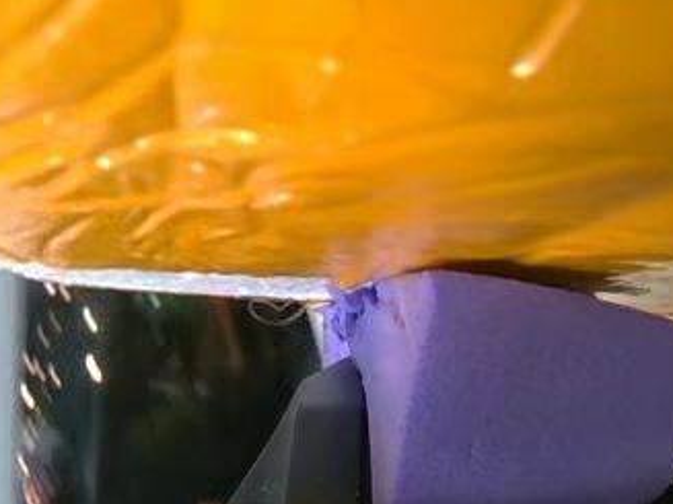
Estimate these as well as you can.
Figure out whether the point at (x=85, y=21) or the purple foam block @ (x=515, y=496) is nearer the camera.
the point at (x=85, y=21)

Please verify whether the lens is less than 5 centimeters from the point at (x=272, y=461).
No.

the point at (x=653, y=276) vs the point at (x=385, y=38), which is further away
It's the point at (x=653, y=276).

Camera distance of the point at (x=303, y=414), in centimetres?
Somewhere near 7.2 centimeters.

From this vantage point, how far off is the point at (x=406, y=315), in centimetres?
Somewhere near 6.4 centimeters.

